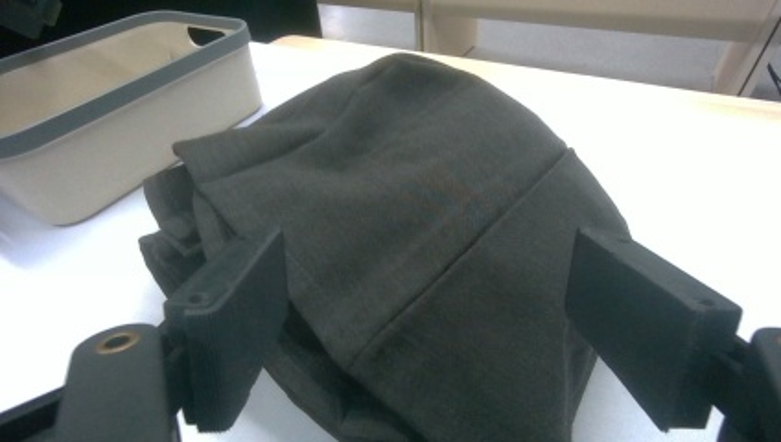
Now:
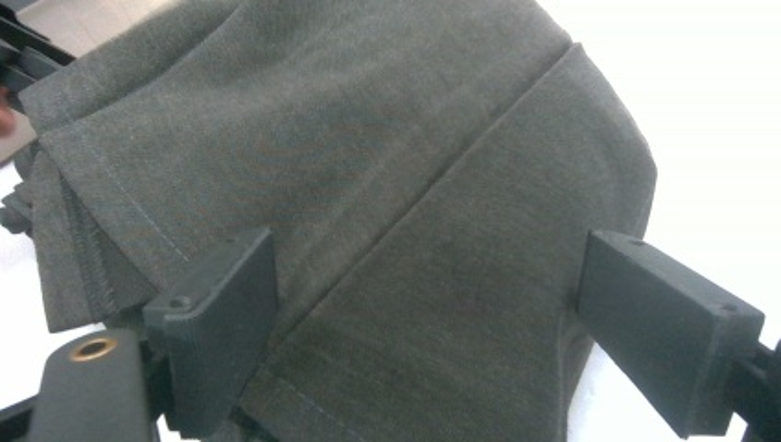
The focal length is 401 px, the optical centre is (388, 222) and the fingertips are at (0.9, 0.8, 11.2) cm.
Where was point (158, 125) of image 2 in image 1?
[288, 187]
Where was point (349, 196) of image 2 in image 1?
[422, 237]
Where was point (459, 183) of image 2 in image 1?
[498, 237]
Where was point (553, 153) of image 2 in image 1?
[557, 224]
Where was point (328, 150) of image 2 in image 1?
[408, 207]
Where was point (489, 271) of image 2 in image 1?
[518, 295]
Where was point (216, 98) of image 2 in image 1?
[323, 174]
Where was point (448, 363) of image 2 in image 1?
[492, 354]
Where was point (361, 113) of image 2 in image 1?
[430, 187]
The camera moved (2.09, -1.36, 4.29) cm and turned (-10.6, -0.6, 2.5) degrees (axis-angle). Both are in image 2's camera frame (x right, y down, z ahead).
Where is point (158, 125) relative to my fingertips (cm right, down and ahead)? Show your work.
Same point in image 1: (288, 187)
Lens distortion: small
With the camera's turn undone = (288, 187) rotated by (10.6, 0.6, -2.5) degrees = (286, 115)
Shift in x = 286 - 158 = 128 px
Pixels from centre = 286 - 388 = -102 px
Depth = (focal length * move right - pixels from centre * move ahead) / shift = (401 * 2.09 - (-102) * 4.29) / 128 = (838.09 - (-437.58)) / 128 = 1275.67 / 128 = 10.0 cm
Right of the camera = (x - centre x) * depth / focal length = (158 - 388) * 10.0 / 401 = -5.7 cm
Down from the camera = (y - centre y) * depth / focal length = (125 - 222) * 10.0 / 401 = -2.4 cm
Offset = (right, down, depth) - fingertips = (-5.7, -2.4, 10.0) - (0.9, 0.8, 11.2) = (-6.6, -3.2, -1.2) cm
Between the fingers? no
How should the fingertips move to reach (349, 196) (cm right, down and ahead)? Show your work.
Same point in image 1: (422, 237)
Lens distortion: small
With the camera's turn undone = (422, 237) rotated by (10.6, 0.6, -2.5) degrees = (426, 161)
Shift in x = 426 - 349 = 77 px
Pixels from centre = 426 - 388 = 38 px
Depth = (focal length * move right - pixels from centre * move ahead) / shift = (401 * 2.09 - 38 * 4.29) / 77 = (838.09 - 163.02) / 77 = 675.07 / 77 = 8.8 cm
Right of the camera = (x - centre x) * depth / focal length = (349 - 388) * 8.8 / 401 = -0.9 cm
Down from the camera = (y - centre y) * depth / focal length = (196 - 222) * 8.8 / 401 = -0.6 cm
Offset = (right, down, depth) - fingertips = (-0.9, -0.6, 8.8) - (0.9, 0.8, 11.2) = (-1.8, -1.4, -2.4) cm
Between the fingers? no
